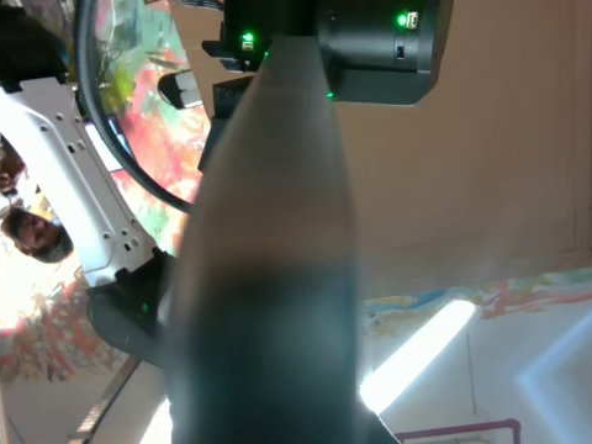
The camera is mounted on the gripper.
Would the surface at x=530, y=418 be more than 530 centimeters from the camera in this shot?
No
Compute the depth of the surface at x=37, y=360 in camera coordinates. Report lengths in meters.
2.893 meters
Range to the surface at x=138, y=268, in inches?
15.6 inches
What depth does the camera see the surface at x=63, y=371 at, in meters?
2.920 meters
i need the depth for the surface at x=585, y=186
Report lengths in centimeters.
81.5 centimeters
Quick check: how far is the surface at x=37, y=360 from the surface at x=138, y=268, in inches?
125.1 inches
